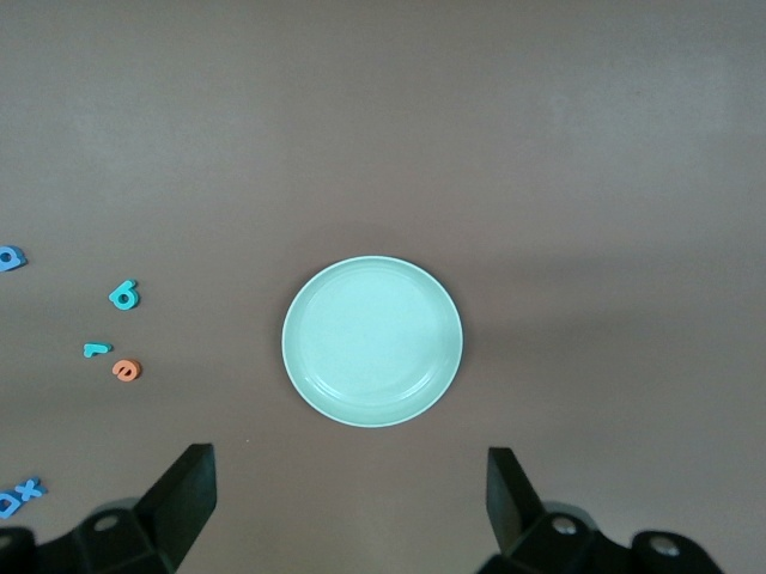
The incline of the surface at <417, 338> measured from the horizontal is 2 deg.
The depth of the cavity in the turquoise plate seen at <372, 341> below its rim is 0.018 meters.
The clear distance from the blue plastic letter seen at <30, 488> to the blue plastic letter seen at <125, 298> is 0.244 meters.
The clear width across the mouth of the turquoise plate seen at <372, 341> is 0.187 meters.
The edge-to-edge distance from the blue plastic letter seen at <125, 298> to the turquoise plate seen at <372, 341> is 0.160 meters.
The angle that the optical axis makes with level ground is 78 deg.
